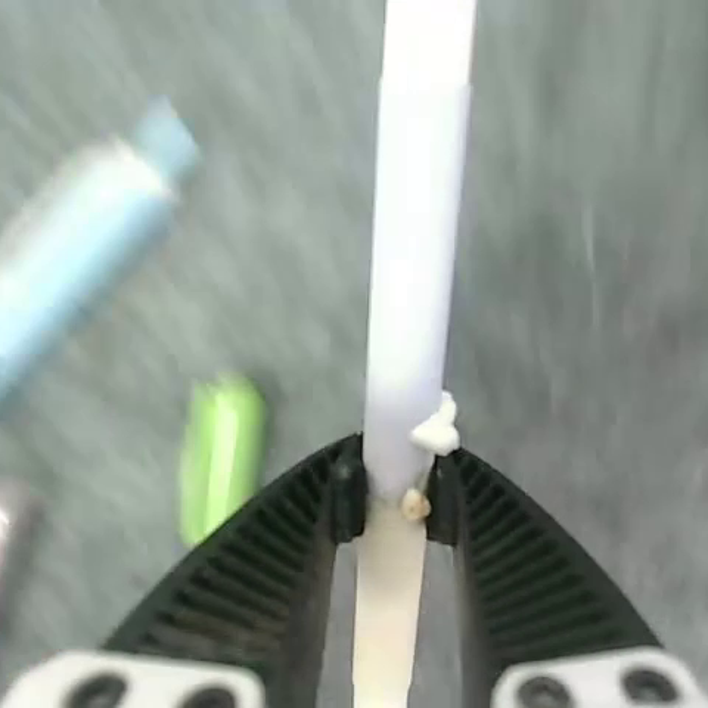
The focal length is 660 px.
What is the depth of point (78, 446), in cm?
16.3
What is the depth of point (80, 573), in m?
0.17
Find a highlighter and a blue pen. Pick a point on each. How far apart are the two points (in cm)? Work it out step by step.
Highlighter: at (221, 453), depth ≈ 15.8 cm
Blue pen: at (75, 280), depth ≈ 15.1 cm
Gap in the image plane ≈ 5.0 cm
Depth gap = 15.8 - 15.1 = 0.7 cm
Total distance = sqrt(gap in the image plane^2 + depth gap^2) = sqrt(5.0^2 + 0.7^2) = 5.0 cm
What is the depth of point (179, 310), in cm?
15.9
